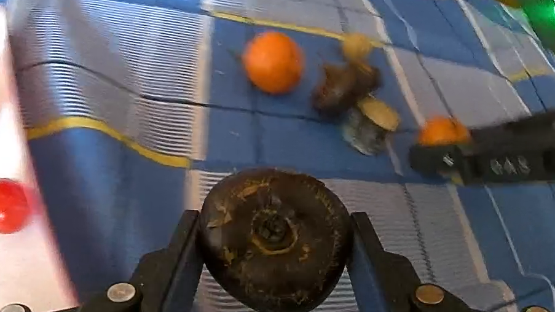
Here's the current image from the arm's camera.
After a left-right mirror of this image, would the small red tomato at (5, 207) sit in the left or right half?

right

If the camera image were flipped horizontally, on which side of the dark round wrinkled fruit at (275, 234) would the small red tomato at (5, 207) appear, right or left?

right

